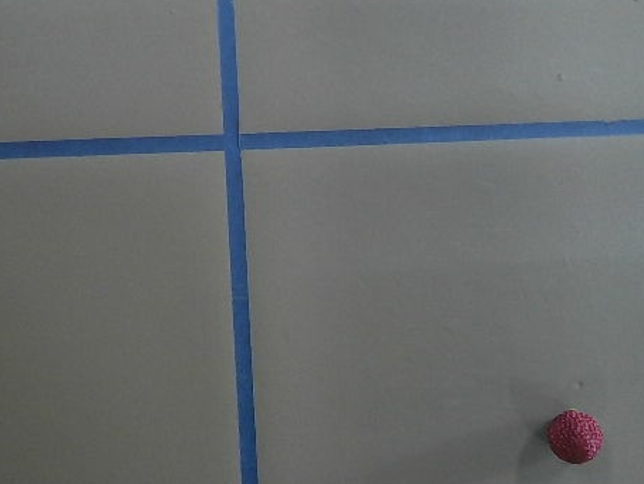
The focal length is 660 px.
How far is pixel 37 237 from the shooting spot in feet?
1.253

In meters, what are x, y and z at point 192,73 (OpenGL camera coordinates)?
(-0.077, 0.100, -0.393)

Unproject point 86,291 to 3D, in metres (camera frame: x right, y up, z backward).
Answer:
(-0.138, -0.029, -0.384)

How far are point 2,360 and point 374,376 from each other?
217 mm

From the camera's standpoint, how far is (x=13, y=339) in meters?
0.379

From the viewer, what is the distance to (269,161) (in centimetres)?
39.6

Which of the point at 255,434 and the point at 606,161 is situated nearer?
the point at 255,434

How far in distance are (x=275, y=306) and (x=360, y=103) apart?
133 millimetres

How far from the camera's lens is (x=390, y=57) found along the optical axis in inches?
15.94

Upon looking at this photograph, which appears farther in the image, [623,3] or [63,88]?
[623,3]

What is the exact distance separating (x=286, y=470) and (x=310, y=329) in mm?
84

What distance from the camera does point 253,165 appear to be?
39.5 cm

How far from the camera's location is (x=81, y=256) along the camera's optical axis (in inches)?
15.11

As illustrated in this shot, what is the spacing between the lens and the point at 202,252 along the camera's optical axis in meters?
0.391

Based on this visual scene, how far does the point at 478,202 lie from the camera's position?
408 millimetres

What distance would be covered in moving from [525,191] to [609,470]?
18.0 centimetres

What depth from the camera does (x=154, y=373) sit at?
386 mm

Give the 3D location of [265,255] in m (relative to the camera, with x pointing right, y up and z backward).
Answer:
(-0.034, -0.008, -0.394)

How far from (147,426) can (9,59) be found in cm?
22.8

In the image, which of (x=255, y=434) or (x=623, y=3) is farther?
(x=623, y=3)
